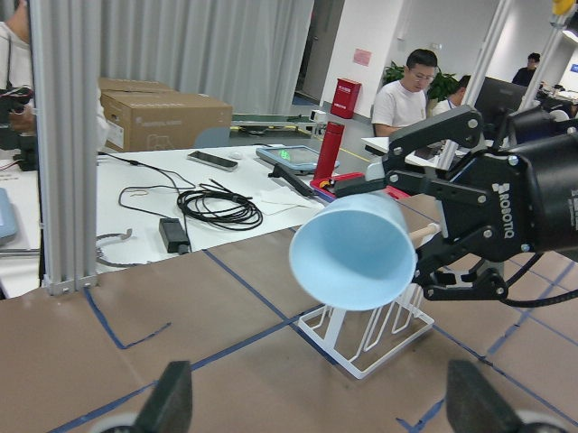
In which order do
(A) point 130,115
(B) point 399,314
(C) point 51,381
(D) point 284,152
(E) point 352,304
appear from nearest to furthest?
(E) point 352,304
(C) point 51,381
(B) point 399,314
(D) point 284,152
(A) point 130,115

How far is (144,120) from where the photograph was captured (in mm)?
2824

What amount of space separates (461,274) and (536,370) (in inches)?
19.83

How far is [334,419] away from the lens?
1.737 ft

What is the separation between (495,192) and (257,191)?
1048mm

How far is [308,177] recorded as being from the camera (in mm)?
1513

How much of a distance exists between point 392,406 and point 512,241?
1.208 ft

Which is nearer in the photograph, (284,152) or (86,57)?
(86,57)

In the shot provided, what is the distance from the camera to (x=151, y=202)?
1.090 metres

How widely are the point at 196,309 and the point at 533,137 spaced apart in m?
0.521

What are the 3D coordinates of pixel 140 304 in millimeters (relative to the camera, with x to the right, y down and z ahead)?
(-229, 131, 635)

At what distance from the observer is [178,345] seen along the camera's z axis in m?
0.579

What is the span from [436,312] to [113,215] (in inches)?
29.49

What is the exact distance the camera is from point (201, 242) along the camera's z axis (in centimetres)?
97.7

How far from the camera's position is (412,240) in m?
0.328

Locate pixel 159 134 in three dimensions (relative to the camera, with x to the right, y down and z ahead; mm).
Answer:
(-933, -592, 2965)

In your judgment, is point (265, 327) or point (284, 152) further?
point (284, 152)

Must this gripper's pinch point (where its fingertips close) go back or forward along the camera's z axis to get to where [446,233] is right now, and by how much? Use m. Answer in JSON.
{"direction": "forward", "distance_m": 0.157}

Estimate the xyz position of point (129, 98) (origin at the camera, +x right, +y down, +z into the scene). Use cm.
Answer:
(-112.0, -83.0, 290.1)

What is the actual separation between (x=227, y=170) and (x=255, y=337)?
0.861 metres

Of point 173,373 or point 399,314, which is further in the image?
point 399,314

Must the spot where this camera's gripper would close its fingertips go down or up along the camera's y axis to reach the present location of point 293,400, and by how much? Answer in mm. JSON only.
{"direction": "down", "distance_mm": 178}

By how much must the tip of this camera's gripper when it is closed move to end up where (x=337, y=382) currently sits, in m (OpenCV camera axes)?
(0.052, 0.173, 0.424)

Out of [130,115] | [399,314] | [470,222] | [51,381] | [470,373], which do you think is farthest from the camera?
[130,115]

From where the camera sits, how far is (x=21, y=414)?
17.44 inches

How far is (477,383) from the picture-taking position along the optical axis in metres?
0.126

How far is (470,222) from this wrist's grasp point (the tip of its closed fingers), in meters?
0.194
